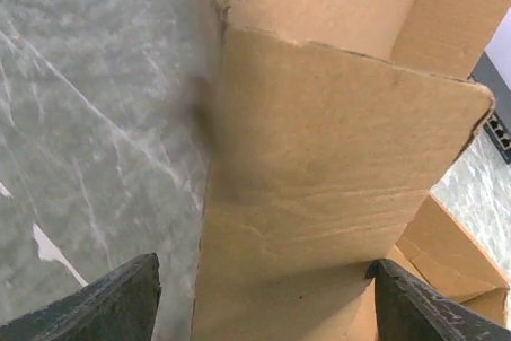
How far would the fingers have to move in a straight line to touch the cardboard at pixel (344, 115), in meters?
0.069
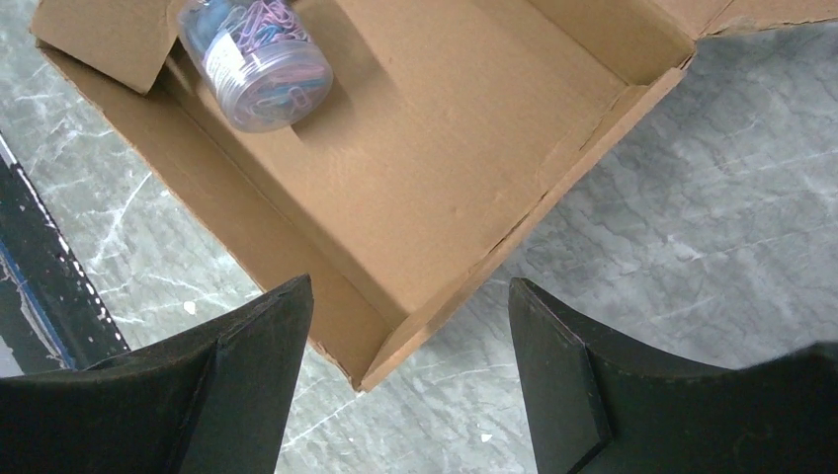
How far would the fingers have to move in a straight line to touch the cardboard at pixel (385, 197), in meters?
0.103
